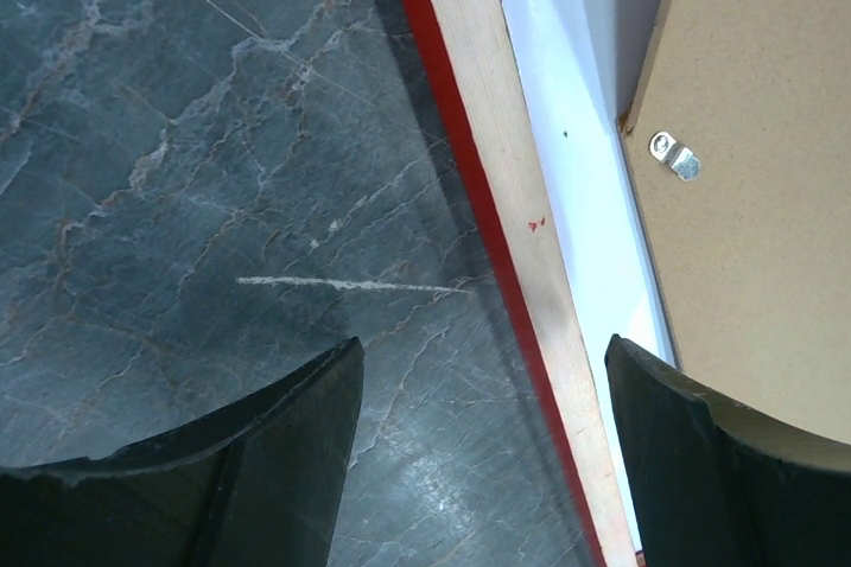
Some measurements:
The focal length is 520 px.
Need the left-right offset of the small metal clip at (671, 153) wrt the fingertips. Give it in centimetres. 6.1 centimetres to the right
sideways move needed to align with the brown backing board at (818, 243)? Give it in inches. 5.8 inches to the right
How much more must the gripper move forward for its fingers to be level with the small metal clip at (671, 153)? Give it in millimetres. roughly 60 millimetres
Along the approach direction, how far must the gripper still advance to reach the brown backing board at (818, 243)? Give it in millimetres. roughly 78 millimetres
